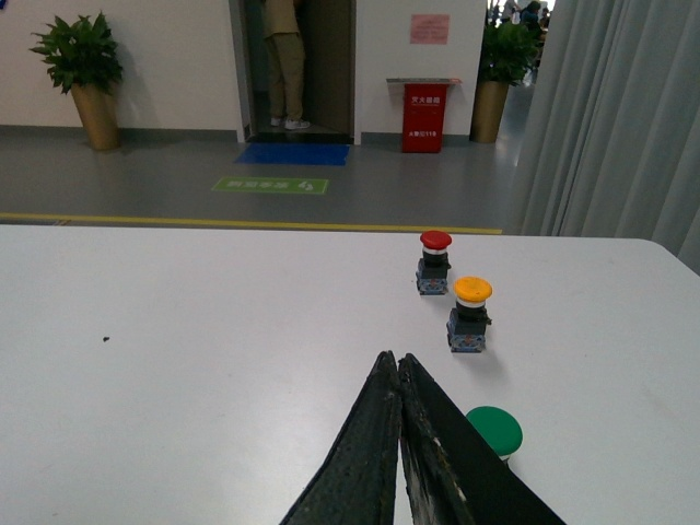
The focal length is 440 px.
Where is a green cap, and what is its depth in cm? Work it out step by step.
Position in the image: (494, 430)
Edges: (480, 406), (517, 450)
Size in pixels = sqrt((517 - 480)^2 + (450 - 406)^2) = 57 px
Real size ≈ 3.6 cm
Distance = focal length * real size / size in pixels = 440 * 3.6 / 57 = 27.8 cm
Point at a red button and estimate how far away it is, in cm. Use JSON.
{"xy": [434, 263], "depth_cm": 52.4}
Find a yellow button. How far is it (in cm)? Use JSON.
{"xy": [474, 313], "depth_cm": 42.6}
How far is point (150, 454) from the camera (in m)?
0.350
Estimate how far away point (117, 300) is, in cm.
53.8
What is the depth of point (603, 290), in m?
0.559
